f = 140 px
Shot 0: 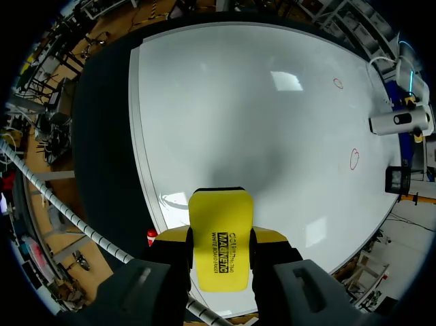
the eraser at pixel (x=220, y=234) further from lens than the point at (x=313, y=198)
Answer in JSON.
{"value": false}
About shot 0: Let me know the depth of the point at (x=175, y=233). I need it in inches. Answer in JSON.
{"value_in": 3.3}
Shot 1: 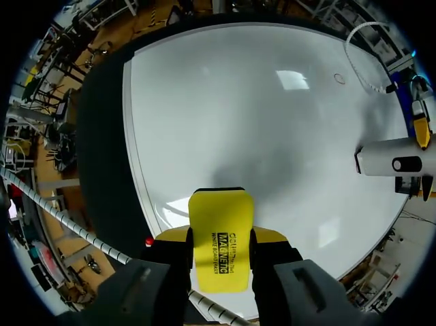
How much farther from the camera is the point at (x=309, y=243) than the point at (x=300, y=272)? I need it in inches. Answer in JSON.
{"value_in": 4.8}
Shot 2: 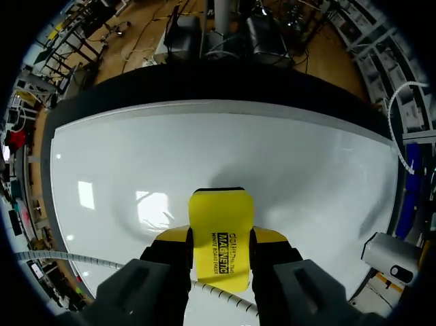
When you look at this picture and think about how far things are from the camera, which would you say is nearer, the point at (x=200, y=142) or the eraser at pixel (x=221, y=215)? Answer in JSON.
{"value": "eraser at pixel (x=221, y=215)"}
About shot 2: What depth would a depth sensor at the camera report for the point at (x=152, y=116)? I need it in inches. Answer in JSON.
{"value_in": 5.9}
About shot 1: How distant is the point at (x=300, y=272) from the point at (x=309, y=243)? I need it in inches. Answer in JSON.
{"value_in": 6.8}
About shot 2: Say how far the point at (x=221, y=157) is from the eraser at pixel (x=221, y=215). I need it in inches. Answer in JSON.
{"value_in": 2.8}
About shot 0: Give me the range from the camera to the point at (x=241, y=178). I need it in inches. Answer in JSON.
{"value_in": 6.8}
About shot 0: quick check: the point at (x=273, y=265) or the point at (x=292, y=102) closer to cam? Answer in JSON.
{"value": "point at (x=273, y=265)"}
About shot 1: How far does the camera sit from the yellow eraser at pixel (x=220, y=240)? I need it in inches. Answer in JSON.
{"value_in": 3.6}
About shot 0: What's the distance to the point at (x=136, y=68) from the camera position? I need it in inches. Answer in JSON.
{"value_in": 6.3}
